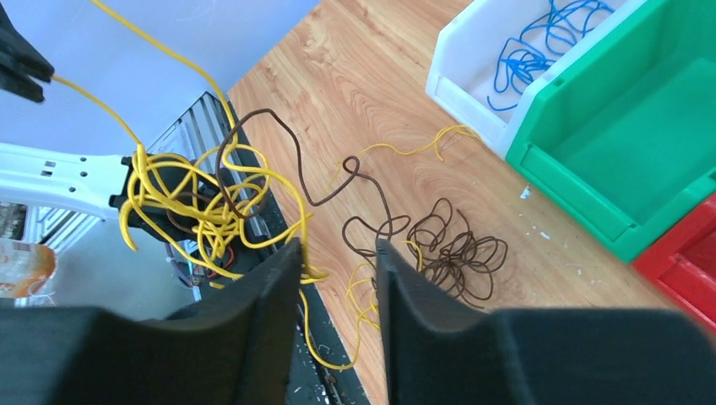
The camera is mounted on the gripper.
Is the red plastic bin at (677,263) at a distance of at most 6 inches from the gripper's fingertips, in a straight line? Yes or no? Answer: no
Judging by the image, which way, down or up, should the green plastic bin at (612,148) go to reach the red plastic bin at (677,263)? Answer: down
For the gripper to line itself up with the white plastic bin at (493,20), does it need to move left or right? Answer: right
Which side should the gripper move toward to increase its distance from the green plastic bin at (612,148)? Answer: left
vertically in the picture, does the red plastic bin at (677,263) go down or up to reach the white plastic bin at (493,20)? Answer: up
Does sliding the red plastic bin at (677,263) across to the white plastic bin at (493,20) bring it closer to the camera or take it farther from the camera? Answer: farther
